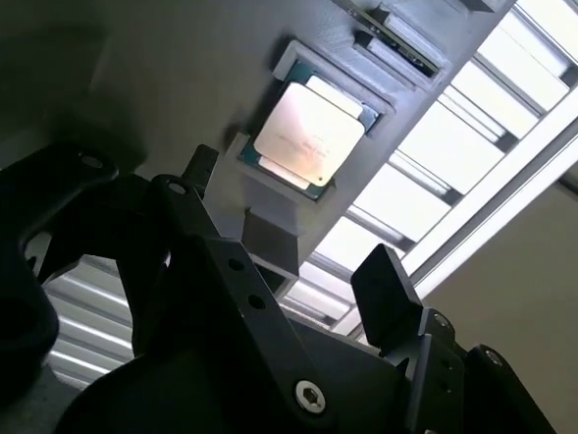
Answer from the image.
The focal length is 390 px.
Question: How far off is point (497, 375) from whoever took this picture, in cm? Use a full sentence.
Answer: Point (497, 375) is at a depth of 9.7 cm.

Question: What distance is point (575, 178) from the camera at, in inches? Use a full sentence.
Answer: The camera sees point (575, 178) at a depth of 18.0 in.

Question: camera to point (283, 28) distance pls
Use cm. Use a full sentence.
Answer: Seen from the camera, point (283, 28) lies at a depth of 17.2 cm.

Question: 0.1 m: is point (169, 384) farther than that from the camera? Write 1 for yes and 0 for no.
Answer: 0

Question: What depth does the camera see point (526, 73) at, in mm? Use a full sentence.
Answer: In this image, the depth of point (526, 73) is roughly 191 mm.

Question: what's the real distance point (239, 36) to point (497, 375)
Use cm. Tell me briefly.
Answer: Straight-line distance, point (239, 36) to point (497, 375): 16.0 cm.

